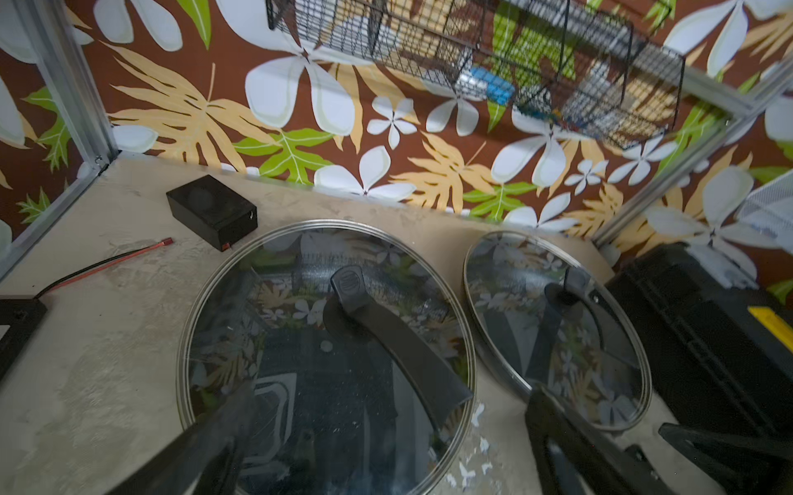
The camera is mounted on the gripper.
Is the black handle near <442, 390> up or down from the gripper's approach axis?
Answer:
down
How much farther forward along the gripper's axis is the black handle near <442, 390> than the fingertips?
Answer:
7.3 cm
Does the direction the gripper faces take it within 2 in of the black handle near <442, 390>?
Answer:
nope
